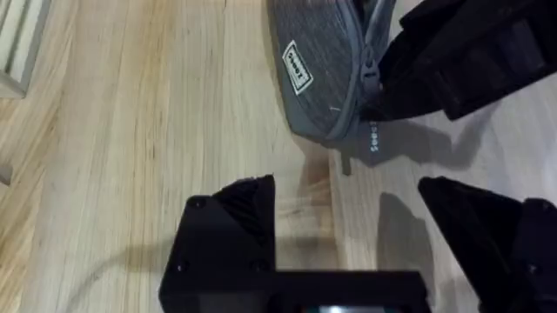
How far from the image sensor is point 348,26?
20.3 centimetres

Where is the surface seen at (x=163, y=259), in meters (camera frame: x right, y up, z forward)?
(-0.085, -0.075, 0.238)

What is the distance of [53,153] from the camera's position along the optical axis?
0.840 ft

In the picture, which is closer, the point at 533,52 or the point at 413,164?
the point at 533,52

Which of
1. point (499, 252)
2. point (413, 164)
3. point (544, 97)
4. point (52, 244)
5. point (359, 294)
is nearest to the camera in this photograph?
point (359, 294)

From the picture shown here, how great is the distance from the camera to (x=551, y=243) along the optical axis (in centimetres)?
10.7

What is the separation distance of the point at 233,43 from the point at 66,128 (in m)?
0.162

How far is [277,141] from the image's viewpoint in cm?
27.2

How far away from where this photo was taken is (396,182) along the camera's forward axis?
26.8cm

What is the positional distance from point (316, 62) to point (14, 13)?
0.270 metres

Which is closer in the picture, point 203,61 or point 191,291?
point 191,291

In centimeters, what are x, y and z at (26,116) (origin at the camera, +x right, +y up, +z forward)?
(-20.8, 3.6, 26.3)

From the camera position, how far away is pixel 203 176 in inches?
10.16

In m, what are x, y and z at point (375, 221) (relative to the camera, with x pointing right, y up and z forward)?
(0.081, -0.050, 0.257)

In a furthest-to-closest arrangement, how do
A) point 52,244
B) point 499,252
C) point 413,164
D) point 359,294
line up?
point 413,164 → point 52,244 → point 499,252 → point 359,294

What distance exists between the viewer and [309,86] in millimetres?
244

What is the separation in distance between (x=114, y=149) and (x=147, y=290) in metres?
0.115

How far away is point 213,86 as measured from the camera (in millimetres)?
283

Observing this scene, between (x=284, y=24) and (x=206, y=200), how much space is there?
20.0 centimetres

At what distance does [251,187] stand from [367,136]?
0.162 m

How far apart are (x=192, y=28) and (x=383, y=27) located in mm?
178

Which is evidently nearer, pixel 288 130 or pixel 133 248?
pixel 133 248

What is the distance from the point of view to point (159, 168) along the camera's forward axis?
10.16 inches
